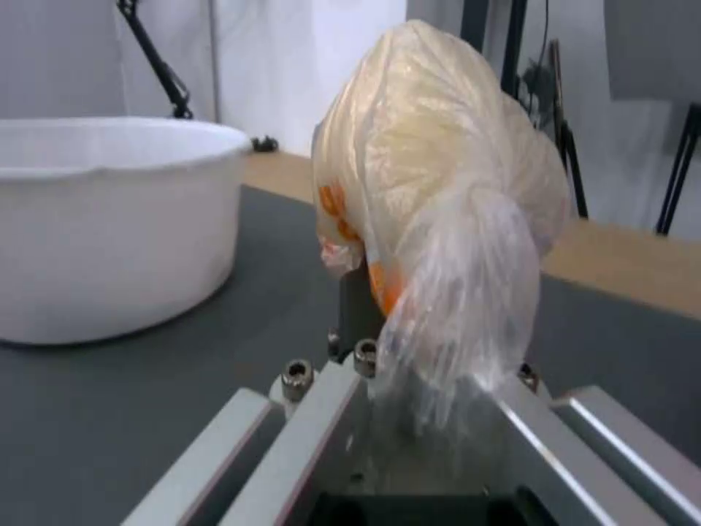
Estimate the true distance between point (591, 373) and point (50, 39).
124.8 cm.

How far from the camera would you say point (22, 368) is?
24.5 cm.

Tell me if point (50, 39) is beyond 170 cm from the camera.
No.

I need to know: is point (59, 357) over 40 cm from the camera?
No.

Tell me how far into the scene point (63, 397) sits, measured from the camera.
22.7 cm.

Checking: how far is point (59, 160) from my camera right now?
34.4 cm.

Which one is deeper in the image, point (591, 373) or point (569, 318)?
Point (569, 318).

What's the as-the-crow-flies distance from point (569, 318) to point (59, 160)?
49.2 cm.

